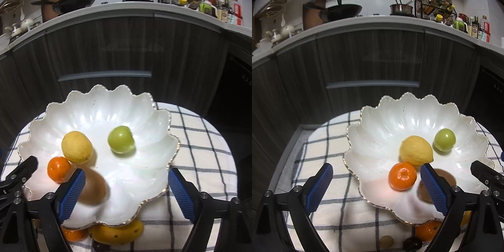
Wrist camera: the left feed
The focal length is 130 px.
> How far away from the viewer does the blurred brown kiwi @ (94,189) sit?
15.0cm
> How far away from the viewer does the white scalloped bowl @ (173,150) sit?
16.6cm
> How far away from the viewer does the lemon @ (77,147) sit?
18.6cm
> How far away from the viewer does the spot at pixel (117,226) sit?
10.1cm
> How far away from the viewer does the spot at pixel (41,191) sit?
15.3cm
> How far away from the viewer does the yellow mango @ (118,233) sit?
11.3cm
